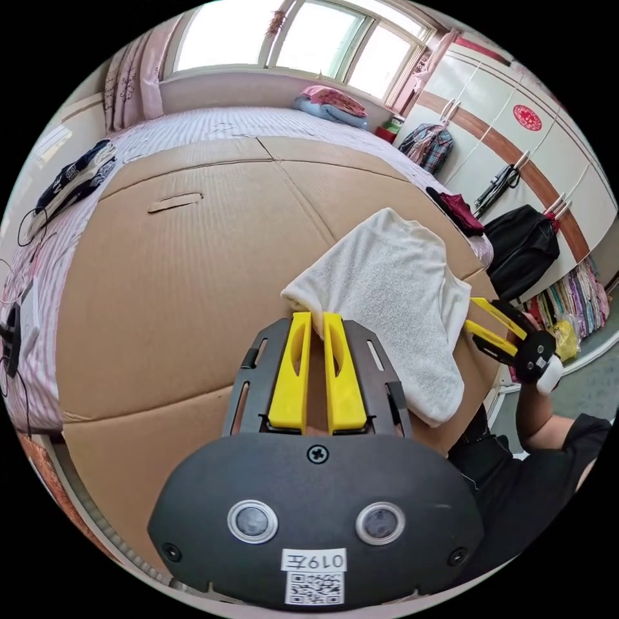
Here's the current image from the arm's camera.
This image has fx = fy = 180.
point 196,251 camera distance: 23.5 cm
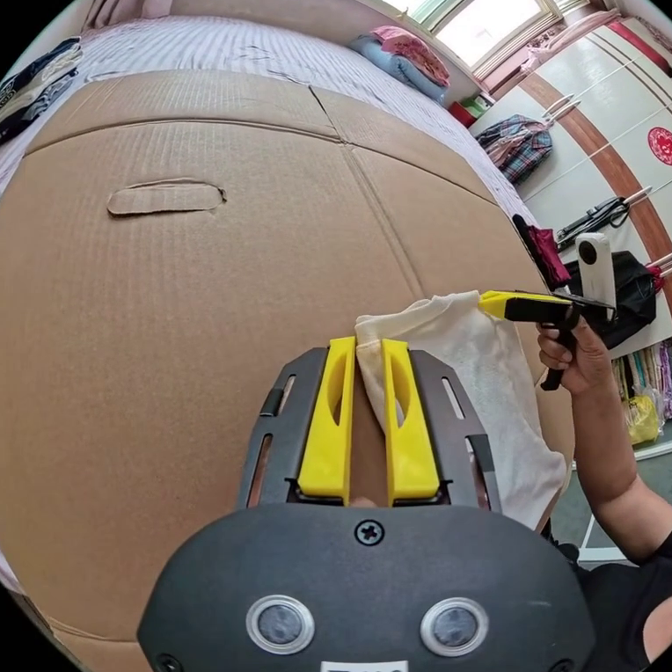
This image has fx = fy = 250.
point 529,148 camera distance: 136.4 cm
